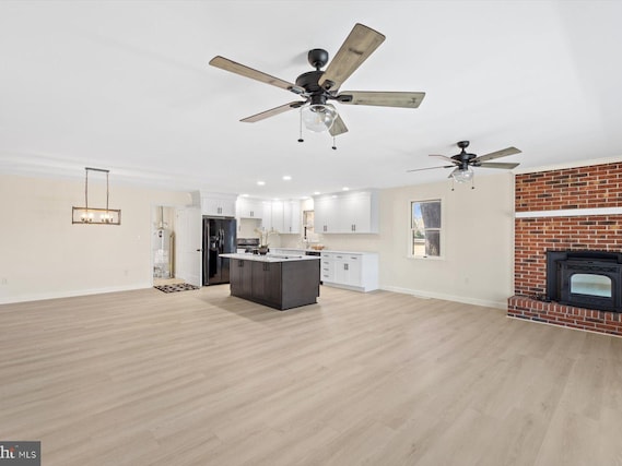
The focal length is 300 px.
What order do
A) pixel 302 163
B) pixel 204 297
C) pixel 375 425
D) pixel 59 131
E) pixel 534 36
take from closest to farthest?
pixel 534 36, pixel 375 425, pixel 59 131, pixel 302 163, pixel 204 297

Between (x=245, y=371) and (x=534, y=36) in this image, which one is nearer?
(x=534, y=36)

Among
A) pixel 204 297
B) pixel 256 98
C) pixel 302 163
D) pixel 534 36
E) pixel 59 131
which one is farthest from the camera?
pixel 204 297

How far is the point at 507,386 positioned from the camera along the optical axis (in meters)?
2.67

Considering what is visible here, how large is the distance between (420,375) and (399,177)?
13.2 feet

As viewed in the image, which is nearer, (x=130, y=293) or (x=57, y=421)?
(x=57, y=421)

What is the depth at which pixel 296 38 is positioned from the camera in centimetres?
176

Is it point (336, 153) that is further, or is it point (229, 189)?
point (229, 189)

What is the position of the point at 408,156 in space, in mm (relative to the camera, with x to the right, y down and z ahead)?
(1416, -1113, 4317)

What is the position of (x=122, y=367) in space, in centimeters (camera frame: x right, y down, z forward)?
(-191, 136, 306)

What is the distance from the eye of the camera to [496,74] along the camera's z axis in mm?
2131

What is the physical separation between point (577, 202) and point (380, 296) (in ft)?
12.4

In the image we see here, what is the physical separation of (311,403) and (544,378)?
228 cm

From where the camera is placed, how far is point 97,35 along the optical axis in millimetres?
1761

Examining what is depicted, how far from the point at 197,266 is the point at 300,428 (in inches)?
255

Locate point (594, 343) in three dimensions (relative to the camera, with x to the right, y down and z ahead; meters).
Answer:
(3.62, 1.41, 3.76)

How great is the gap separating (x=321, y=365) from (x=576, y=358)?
285cm

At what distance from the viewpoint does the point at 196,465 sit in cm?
176

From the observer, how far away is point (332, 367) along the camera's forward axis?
3056 mm

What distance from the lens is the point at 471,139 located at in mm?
3502

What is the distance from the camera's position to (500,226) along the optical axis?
17.9ft

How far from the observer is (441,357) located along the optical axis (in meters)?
3.30

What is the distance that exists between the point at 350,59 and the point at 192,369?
9.98 feet
